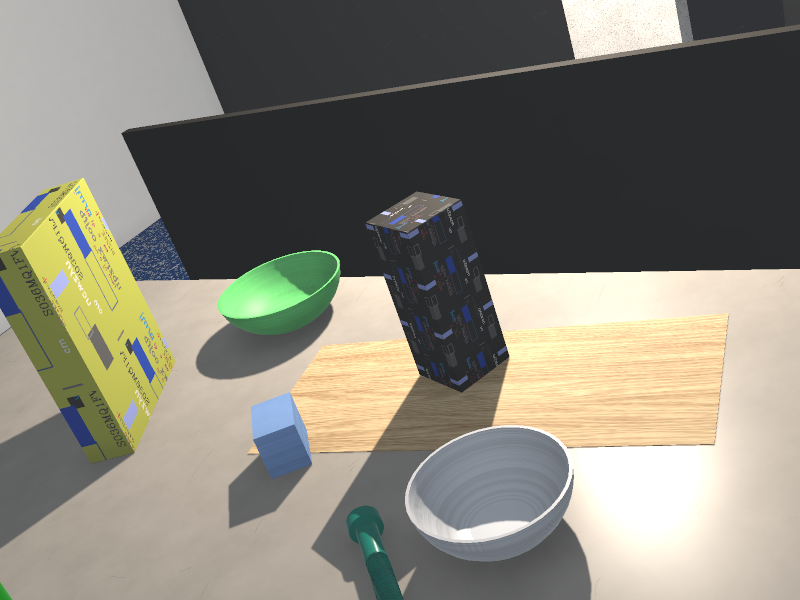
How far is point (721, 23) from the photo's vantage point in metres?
3.058

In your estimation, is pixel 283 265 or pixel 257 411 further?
pixel 283 265

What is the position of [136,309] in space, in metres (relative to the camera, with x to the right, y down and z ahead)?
(-0.330, 0.012, 1.177)

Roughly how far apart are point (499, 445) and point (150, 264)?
294.7cm

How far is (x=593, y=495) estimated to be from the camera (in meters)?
0.782

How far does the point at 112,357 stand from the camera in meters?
1.083

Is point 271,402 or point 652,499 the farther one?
point 271,402

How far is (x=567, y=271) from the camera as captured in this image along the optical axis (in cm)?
143.4

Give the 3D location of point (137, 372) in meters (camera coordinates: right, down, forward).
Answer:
(-0.317, 0.088, 1.134)

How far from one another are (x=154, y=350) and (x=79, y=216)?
200mm

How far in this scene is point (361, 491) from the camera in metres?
0.884

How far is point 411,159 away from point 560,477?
0.785m

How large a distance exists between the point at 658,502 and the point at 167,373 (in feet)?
2.268

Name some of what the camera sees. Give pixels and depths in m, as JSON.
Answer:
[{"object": "bowl", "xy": [282, 292], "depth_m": 1.299}, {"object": "block", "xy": [280, 435], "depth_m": 0.926}]

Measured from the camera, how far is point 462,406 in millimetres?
952

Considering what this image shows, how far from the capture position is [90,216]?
1.121 m

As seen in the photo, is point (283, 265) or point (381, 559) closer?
point (381, 559)

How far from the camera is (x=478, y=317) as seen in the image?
96.5 centimetres
